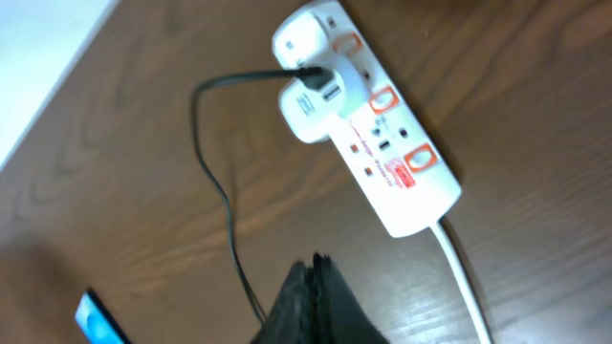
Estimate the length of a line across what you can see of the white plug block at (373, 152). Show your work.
Real size ≈ 20.5 cm
Opposite edges: (286, 21), (424, 228)
Apparent size = sqrt((424 - 286)^2 + (228 - 21)^2) = 249 px
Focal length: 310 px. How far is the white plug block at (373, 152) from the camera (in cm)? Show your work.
Distance = focal length * real size / apparent size = 310 * 20.5 / 249 = 25.5 cm
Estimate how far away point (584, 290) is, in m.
0.218
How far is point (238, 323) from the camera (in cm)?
36.8
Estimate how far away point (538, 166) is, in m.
0.222
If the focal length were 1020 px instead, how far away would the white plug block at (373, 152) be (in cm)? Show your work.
Distance = focal length * real size / apparent size = 1020 * 20.5 / 249 = 84.0 cm
